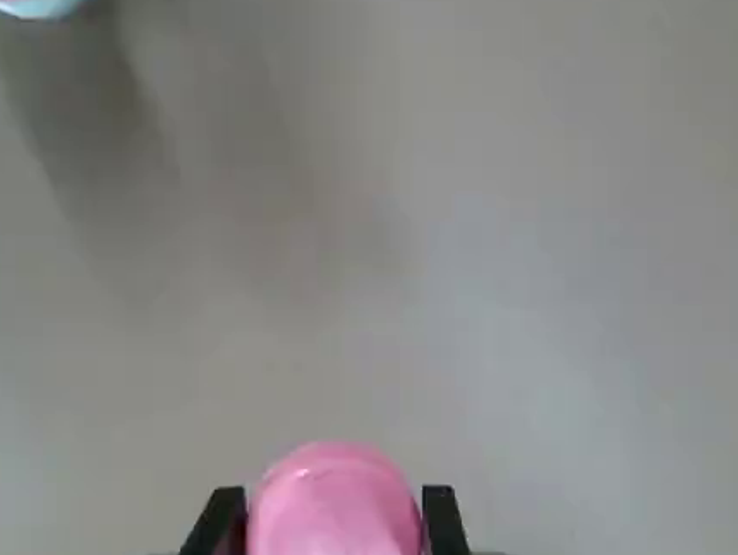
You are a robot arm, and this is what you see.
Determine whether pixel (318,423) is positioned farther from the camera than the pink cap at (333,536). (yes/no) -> yes
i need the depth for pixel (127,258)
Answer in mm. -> 315 millimeters.
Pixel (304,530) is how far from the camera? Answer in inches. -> I'd estimate 5.6 inches.
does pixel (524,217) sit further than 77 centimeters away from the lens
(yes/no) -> no
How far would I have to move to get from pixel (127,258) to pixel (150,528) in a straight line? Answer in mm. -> Around 140 millimeters.
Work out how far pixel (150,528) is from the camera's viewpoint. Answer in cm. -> Pixel (150,528) sits about 33.9 centimeters away.
